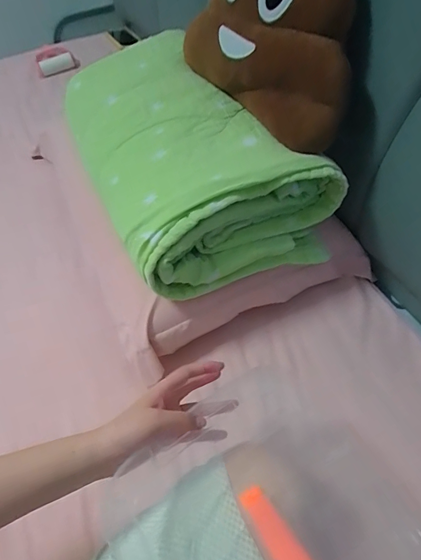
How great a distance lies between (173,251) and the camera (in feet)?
1.580

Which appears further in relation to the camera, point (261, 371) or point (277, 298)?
point (277, 298)

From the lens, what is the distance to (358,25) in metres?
0.481

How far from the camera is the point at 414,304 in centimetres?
61.8

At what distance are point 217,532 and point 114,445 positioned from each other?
126mm

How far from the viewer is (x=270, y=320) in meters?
0.590

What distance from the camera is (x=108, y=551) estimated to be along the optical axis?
15.38 inches

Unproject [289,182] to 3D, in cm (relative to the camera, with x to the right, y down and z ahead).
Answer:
(10.2, -12.6, 49.1)

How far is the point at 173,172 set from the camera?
0.508 m

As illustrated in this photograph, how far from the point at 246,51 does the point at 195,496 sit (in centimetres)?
54.2

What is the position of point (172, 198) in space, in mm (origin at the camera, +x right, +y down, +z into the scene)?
(-48, -104, 484)

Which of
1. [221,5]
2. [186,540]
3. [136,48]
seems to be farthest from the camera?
[136,48]

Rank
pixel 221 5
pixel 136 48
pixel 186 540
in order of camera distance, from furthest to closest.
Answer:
pixel 136 48 → pixel 221 5 → pixel 186 540

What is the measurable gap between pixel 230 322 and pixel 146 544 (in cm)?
30.8

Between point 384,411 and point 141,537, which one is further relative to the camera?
point 384,411

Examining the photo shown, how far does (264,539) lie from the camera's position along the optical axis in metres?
0.344

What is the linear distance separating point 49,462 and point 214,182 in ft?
1.161

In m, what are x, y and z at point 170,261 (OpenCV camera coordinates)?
(-0.052, -0.024, 0.487)

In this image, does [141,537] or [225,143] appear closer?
[141,537]

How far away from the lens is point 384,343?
1.912ft

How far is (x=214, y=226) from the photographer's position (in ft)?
1.622

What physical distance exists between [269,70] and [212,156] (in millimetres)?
134

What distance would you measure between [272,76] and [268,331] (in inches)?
14.09
